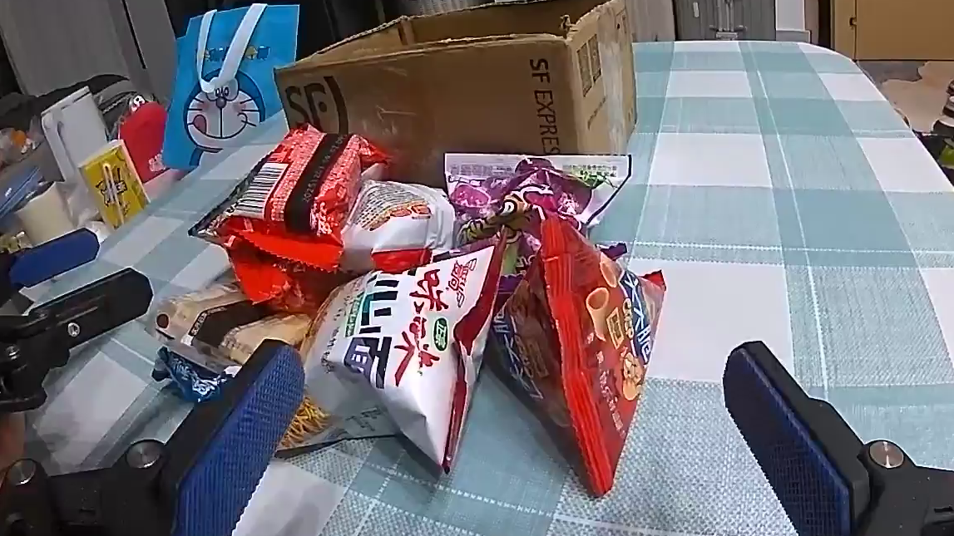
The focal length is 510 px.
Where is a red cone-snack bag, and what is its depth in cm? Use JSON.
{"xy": [575, 328], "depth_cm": 15.7}
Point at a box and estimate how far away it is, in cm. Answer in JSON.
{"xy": [524, 77], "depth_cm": 24.3}
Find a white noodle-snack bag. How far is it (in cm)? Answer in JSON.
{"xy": [404, 336], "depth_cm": 16.3}
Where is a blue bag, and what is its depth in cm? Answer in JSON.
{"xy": [224, 92], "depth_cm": 68.5}
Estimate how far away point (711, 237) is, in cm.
26.8
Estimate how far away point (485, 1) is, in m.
2.191
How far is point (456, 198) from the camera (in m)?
0.259
